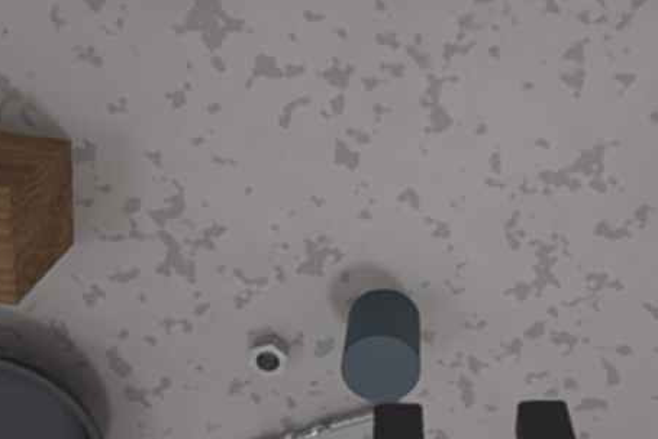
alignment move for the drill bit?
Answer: Left: 0.040 m / down: 0.132 m.
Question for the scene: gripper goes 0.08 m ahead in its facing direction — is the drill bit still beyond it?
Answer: Yes.
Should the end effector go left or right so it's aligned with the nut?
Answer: Left.
